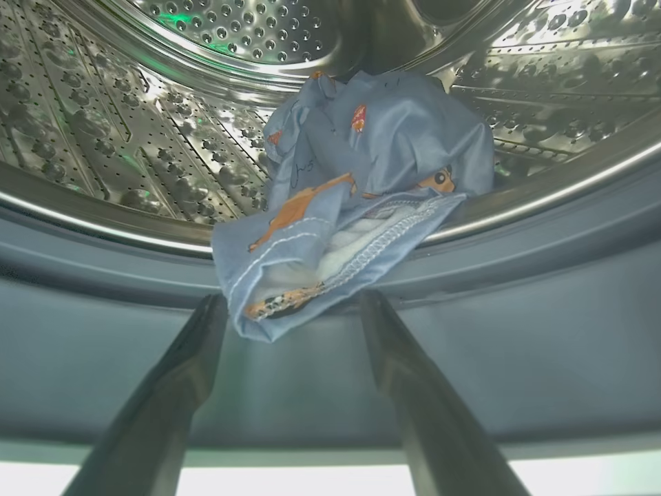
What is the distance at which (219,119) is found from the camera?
316mm

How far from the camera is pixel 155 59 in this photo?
0.994ft

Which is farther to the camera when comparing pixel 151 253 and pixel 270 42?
pixel 270 42

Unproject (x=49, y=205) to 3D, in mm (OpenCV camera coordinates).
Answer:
(-113, -17, 126)

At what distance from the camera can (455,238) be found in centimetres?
14.2

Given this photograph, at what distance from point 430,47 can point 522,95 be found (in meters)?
0.107

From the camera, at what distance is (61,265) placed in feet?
0.391

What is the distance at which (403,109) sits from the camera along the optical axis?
20.5cm

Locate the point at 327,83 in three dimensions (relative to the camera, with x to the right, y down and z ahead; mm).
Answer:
(-3, -134, 273)

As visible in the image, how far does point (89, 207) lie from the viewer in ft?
0.453

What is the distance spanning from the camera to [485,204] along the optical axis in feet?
0.474

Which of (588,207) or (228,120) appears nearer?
(588,207)

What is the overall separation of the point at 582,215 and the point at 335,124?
15.5 cm

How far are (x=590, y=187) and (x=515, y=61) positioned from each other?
22.2 cm

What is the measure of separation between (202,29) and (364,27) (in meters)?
0.158

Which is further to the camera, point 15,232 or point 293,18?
point 293,18

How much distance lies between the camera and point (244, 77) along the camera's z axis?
0.346 metres

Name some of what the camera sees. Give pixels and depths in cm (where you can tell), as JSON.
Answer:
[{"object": "grey gasket", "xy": [36, 330]}, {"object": "light blue garment", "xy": [373, 138], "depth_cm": 20.7}]
